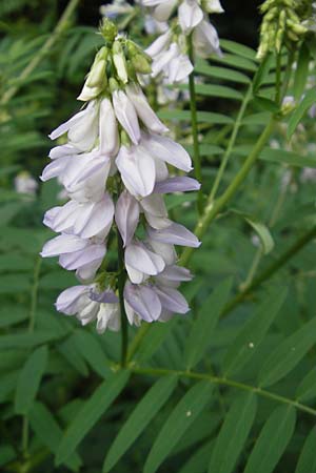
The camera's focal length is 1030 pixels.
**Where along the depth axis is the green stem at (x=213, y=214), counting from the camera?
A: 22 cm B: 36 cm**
B

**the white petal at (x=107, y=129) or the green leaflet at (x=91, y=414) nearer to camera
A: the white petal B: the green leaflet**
A

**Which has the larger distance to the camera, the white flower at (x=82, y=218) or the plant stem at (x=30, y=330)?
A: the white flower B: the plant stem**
B

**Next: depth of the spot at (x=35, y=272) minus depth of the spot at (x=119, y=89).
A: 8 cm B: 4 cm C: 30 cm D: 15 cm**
D

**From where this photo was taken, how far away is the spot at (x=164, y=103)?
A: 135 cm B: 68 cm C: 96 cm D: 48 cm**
D

